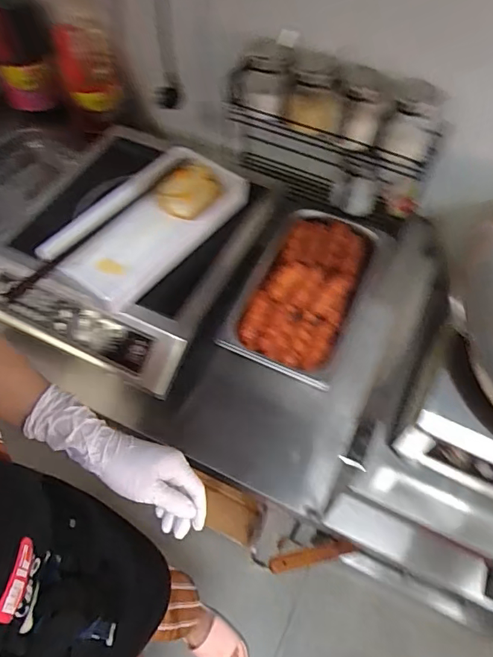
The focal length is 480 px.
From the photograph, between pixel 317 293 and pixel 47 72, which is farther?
pixel 47 72

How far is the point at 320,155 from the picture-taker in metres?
0.908

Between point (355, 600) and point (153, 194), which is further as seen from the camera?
point (355, 600)

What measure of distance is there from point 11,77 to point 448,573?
129.1 centimetres

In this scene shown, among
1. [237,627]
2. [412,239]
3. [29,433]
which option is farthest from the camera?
[237,627]

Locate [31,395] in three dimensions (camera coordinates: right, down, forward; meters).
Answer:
(-0.207, 0.064, 0.461)

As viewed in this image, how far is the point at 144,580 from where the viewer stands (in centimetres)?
71.8

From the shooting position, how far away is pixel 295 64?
731 mm

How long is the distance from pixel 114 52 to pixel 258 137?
31.5 cm

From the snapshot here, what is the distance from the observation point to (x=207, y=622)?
1.115 meters

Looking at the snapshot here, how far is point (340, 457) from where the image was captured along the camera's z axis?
27.04 inches

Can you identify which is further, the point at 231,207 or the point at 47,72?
the point at 47,72

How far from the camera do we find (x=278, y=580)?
1.244 m

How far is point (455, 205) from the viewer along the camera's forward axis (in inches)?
32.80

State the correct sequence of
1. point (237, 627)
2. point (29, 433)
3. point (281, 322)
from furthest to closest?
1. point (237, 627)
2. point (281, 322)
3. point (29, 433)

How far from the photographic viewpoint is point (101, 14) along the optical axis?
2.896ft

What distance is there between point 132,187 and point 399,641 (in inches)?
47.93

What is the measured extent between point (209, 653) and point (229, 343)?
2.764 feet

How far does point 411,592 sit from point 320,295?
865mm

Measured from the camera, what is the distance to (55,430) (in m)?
0.451

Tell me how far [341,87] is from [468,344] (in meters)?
0.418

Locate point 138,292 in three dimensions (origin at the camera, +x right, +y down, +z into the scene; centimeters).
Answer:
(-15.2, -5.0, 67.4)

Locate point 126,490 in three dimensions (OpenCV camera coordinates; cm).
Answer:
(-11.2, 15.1, 44.7)
